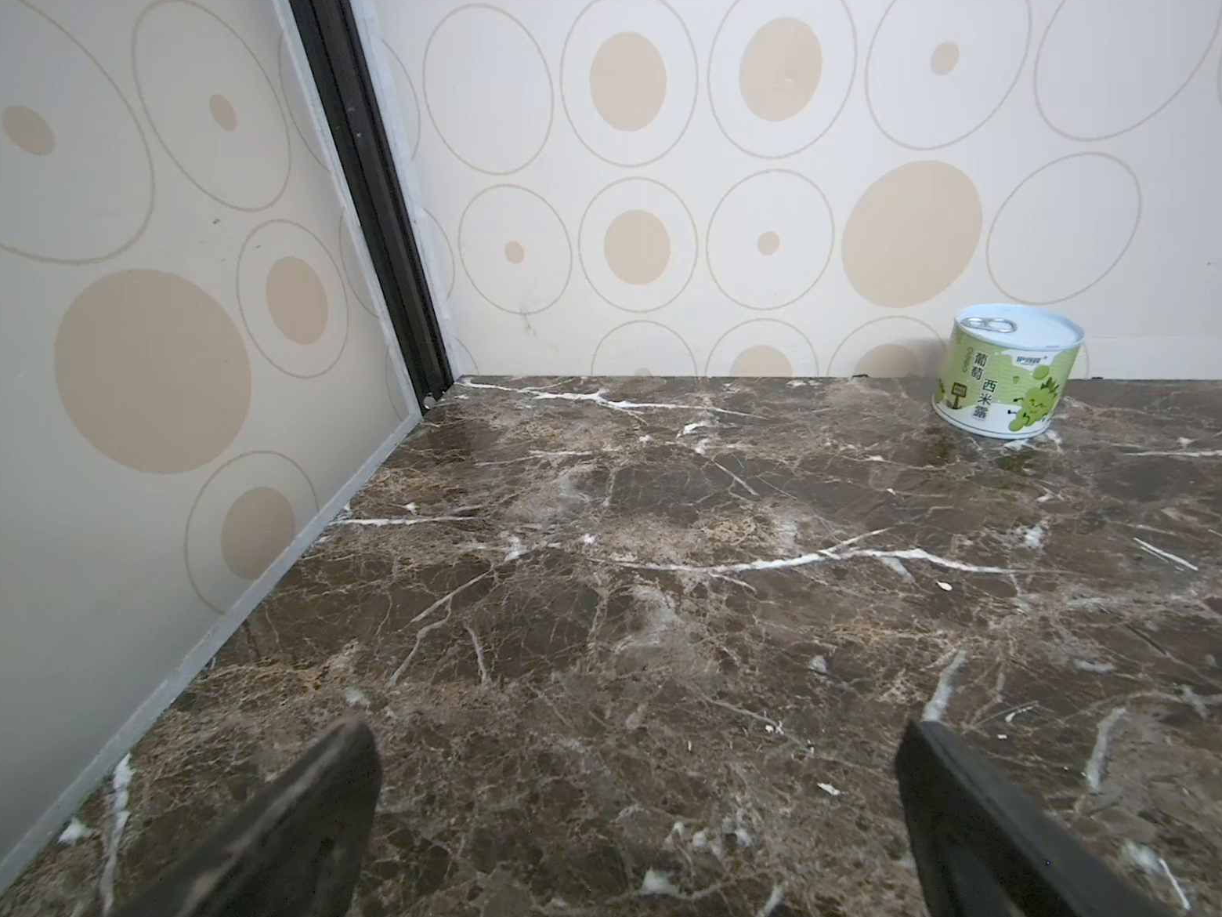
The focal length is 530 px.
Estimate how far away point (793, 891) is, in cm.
17.0
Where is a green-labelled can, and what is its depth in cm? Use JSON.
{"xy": [1015, 346], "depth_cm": 33.3}
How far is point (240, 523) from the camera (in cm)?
34.7
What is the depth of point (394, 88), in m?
0.419
